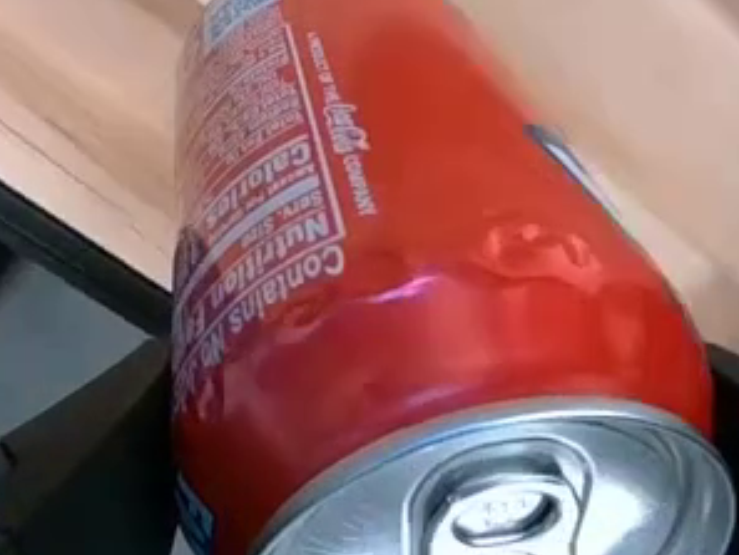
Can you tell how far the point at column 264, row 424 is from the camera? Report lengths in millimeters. Approximately 77 mm
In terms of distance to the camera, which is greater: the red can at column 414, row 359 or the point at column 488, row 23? The point at column 488, row 23
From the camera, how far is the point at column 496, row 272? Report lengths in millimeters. Approximately 78 mm
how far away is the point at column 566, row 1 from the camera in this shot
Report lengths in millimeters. Approximately 209 mm
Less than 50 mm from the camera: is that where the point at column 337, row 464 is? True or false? False
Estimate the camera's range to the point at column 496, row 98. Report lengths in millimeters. Approximately 107 mm
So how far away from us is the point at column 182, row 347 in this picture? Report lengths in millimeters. Approximately 93 mm
